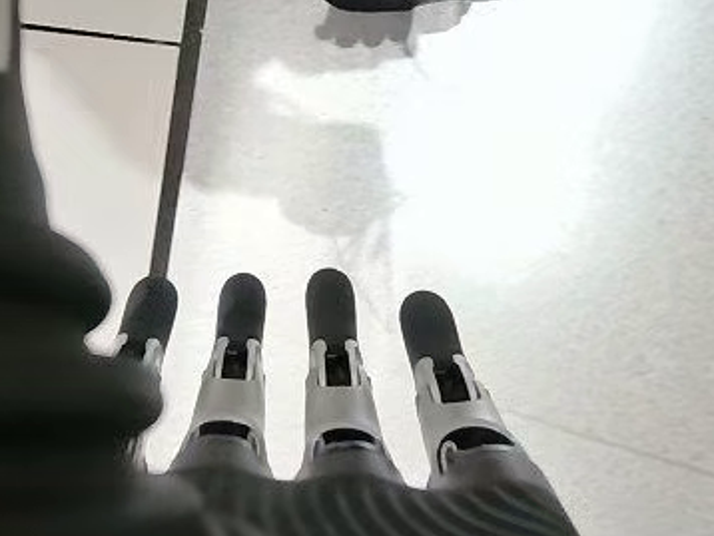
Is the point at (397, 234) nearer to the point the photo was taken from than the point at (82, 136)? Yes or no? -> no
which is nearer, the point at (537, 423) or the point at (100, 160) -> the point at (100, 160)
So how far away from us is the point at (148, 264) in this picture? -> 62 cm
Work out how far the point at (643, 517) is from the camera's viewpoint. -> 72 cm
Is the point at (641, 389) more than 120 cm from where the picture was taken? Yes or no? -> no
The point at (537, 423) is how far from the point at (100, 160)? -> 50 cm
